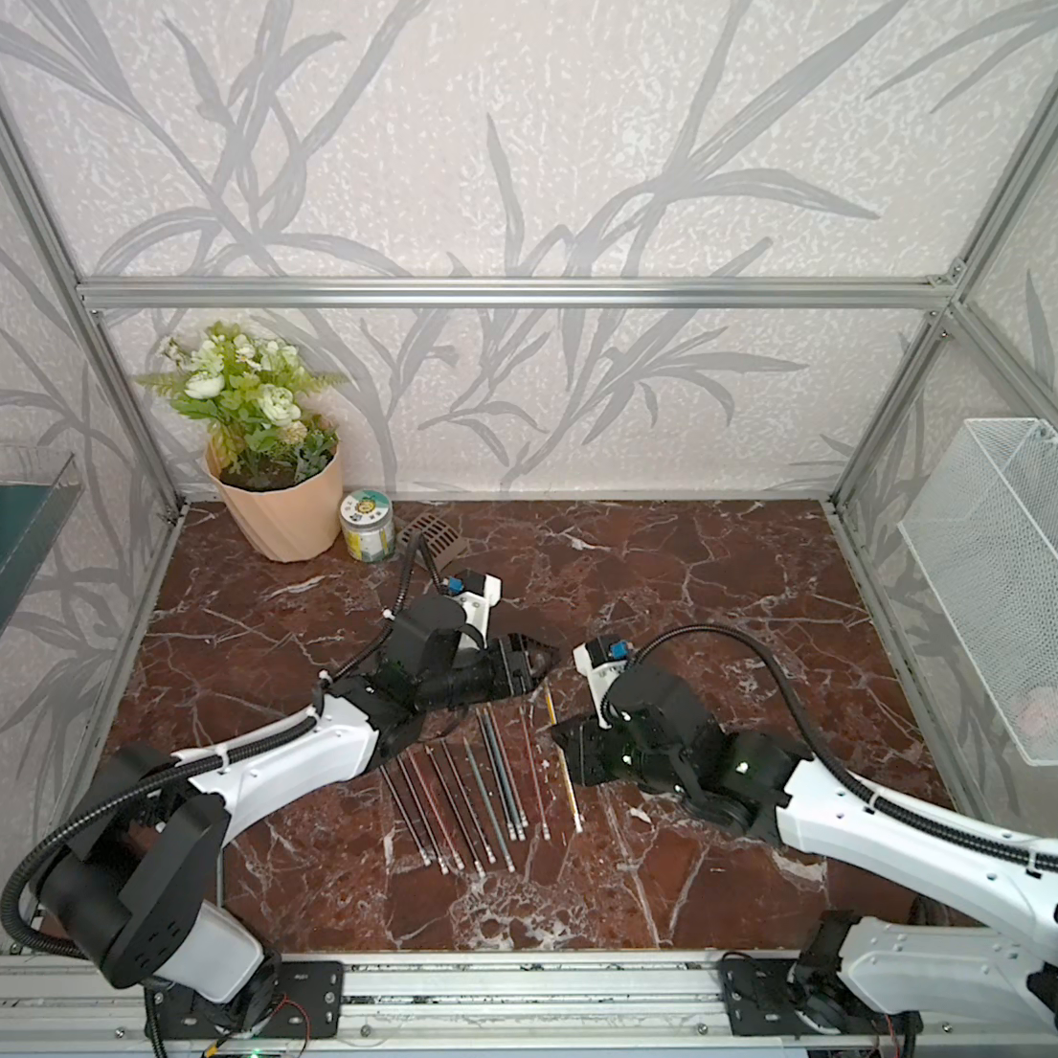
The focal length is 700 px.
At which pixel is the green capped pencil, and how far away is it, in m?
(491, 724), 0.953 m
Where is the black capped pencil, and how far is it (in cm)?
(456, 810), 88.0 cm
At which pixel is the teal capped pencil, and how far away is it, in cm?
(478, 774), 91.1 cm
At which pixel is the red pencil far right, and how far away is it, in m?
(528, 732), 0.948 m
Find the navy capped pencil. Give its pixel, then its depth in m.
(511, 832), 0.862 m
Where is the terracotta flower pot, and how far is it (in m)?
(298, 523), 1.044 m
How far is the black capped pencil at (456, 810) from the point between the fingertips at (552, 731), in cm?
18.0
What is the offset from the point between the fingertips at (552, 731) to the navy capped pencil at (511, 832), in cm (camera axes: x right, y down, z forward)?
-4.4, 13.9, 5.9
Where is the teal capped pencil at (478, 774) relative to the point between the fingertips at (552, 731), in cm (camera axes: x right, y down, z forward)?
-8.5, 8.2, 10.8
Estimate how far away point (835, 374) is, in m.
1.092
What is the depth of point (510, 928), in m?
0.798
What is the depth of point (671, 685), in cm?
60.2
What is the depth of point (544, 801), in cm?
89.0
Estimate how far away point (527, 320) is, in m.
1.025
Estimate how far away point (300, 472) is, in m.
1.057
